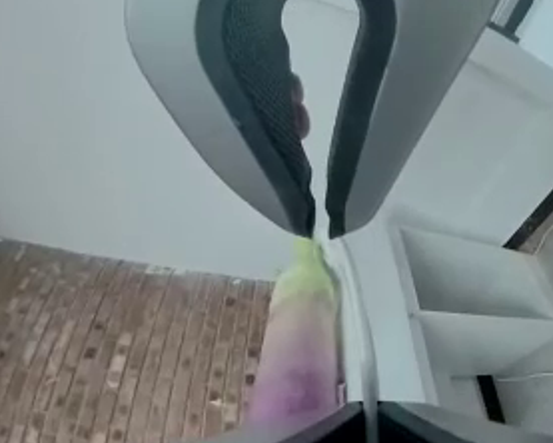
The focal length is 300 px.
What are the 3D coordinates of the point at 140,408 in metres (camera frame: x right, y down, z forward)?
(-0.461, 0.558, 0.864)

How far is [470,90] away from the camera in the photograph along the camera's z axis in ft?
2.116

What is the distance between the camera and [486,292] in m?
0.821

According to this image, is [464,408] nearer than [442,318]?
No

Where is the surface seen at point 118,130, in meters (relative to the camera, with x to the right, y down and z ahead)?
(-0.471, -0.268, 0.904)

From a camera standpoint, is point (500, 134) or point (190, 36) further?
point (500, 134)

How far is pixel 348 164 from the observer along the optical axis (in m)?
0.082

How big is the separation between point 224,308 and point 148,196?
0.485m

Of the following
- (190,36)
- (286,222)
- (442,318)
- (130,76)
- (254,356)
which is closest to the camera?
(190,36)

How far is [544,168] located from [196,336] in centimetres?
133.8

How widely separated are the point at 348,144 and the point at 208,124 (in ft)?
0.120

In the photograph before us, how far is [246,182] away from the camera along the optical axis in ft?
0.294

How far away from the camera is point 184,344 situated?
1042 millimetres

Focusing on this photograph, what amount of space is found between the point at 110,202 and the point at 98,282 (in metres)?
0.332

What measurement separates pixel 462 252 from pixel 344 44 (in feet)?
2.254

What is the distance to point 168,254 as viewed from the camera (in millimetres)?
1233

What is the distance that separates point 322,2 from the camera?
598mm

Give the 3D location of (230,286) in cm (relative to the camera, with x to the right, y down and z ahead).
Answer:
(-19.1, 25.8, 124.5)

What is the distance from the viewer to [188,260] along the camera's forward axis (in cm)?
124.5

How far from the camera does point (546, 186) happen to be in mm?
763

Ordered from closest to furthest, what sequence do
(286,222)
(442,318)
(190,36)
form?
1. (190,36)
2. (286,222)
3. (442,318)

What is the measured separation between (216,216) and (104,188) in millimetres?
398

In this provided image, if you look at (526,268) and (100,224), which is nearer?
(526,268)
